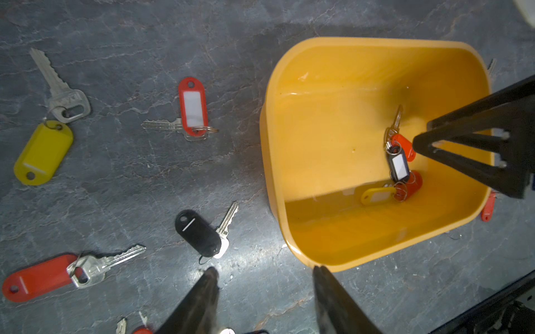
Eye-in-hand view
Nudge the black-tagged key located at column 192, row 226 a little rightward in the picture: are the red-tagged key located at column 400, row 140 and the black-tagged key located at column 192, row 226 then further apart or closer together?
Closer together.
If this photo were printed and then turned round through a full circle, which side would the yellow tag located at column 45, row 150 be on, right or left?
Left.
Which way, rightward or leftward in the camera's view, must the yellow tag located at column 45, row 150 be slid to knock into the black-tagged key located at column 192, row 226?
Rightward.
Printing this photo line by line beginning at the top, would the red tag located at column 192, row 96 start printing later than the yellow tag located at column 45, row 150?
No.
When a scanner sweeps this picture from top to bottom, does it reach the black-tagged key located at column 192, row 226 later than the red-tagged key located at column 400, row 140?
Yes.
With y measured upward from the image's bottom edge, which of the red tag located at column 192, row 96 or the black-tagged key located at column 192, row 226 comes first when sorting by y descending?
The red tag.
